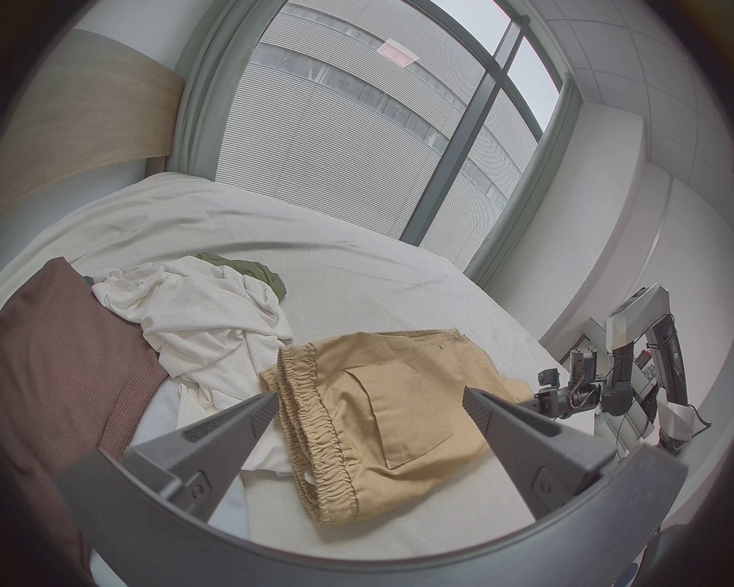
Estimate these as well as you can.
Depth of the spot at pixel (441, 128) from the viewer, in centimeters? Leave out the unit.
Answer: 107.0
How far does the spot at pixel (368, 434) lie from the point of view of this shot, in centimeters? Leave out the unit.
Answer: 15.6
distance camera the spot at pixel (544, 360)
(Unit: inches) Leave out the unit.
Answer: 25.6
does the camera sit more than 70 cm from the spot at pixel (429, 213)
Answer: yes
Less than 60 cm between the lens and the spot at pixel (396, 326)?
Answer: yes
